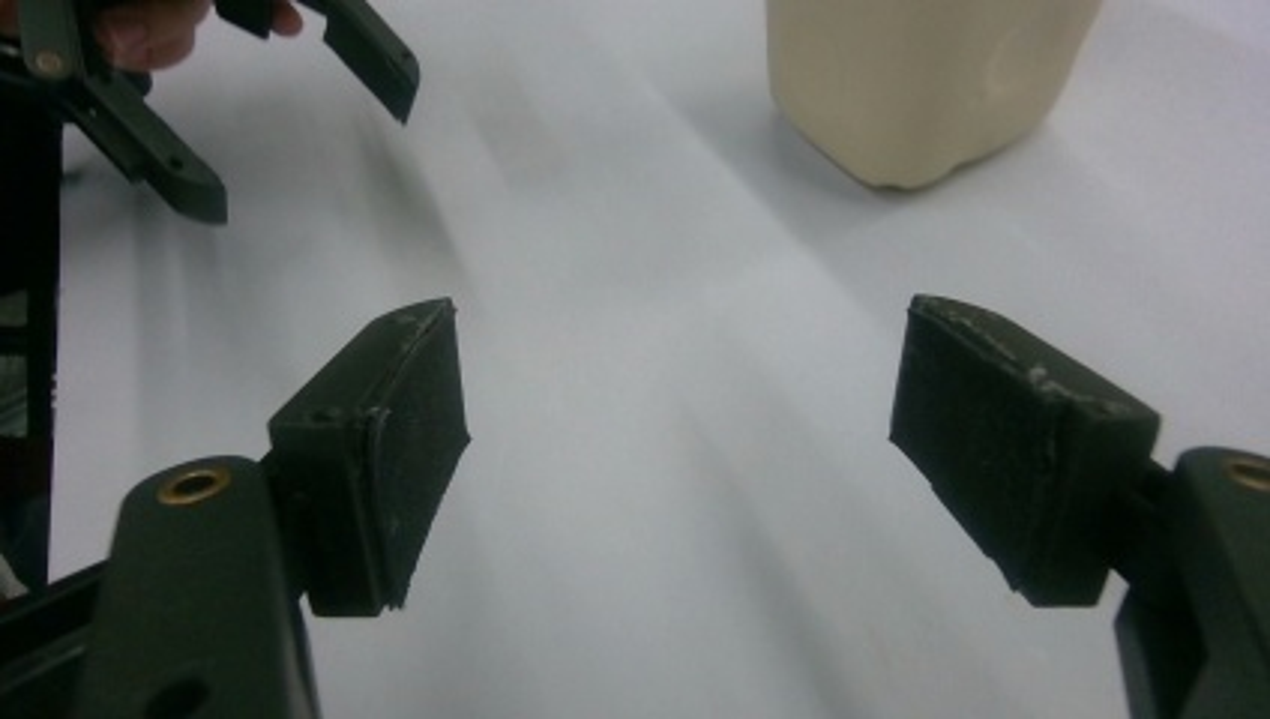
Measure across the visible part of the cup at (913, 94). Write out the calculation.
Physical span ≈ 9.3 cm
Endpoints: (771, 94), (1058, 94)
Apparent span = 1058 - 771 = 287 px
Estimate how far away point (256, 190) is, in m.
0.29
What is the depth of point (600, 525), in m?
0.18
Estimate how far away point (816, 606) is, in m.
0.16
